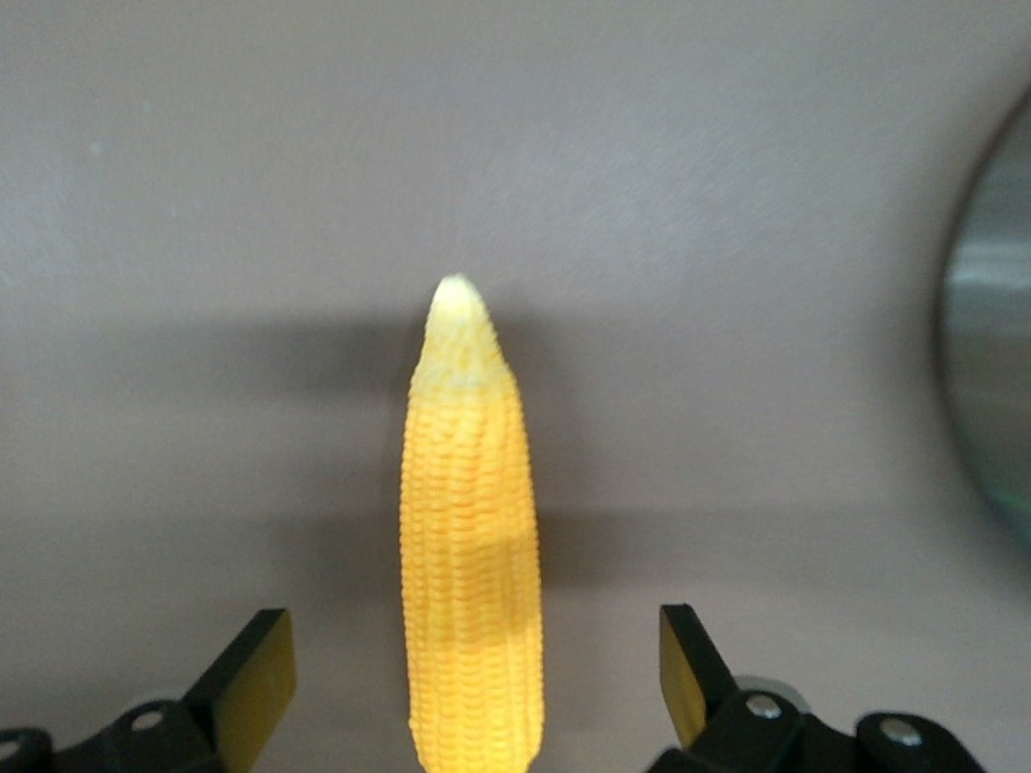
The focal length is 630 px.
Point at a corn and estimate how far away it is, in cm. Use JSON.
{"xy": [471, 567], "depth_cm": 19.5}
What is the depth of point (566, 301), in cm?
22.3
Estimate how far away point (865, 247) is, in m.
0.217
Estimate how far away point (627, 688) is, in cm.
25.0
